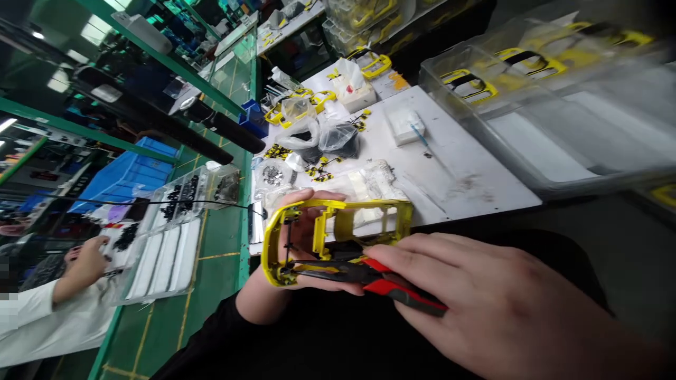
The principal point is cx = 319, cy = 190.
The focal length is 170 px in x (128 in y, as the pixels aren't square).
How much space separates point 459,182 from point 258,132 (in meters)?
0.684

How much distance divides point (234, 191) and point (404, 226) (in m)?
0.575

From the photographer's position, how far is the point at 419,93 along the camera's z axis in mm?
436

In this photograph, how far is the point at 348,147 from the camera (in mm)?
427

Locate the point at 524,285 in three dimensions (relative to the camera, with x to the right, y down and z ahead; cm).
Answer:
(11.1, 6.8, 9.0)

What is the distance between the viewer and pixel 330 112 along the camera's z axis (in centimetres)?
58.4

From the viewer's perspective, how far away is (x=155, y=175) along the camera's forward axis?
3.193 ft

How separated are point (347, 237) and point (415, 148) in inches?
12.29

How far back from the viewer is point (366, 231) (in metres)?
0.340

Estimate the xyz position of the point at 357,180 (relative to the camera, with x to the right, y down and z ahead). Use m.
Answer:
(0.086, -0.037, 0.393)

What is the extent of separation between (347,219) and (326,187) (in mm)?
199

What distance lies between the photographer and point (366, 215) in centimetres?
34.7

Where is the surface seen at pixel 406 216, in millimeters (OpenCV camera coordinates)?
(143, 54, 280)

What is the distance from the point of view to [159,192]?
40.15 inches

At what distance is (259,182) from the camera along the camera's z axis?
1.734 feet

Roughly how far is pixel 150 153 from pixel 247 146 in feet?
2.619

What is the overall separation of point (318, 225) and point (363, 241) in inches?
4.33

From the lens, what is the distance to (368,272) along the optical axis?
14.4 centimetres
